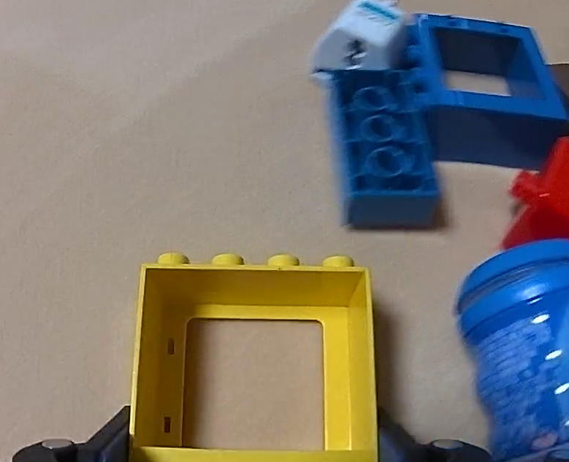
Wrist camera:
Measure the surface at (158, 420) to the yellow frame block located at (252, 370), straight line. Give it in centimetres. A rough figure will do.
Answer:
Approximately 4 centimetres.
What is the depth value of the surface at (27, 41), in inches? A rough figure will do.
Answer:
Approximately 10 inches.
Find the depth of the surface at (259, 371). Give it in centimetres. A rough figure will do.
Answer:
Approximately 17 centimetres.
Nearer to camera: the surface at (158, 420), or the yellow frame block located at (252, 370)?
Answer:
The surface at (158, 420).
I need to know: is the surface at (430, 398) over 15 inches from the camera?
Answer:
No.
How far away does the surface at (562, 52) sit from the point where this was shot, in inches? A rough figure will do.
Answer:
Approximately 11 inches.
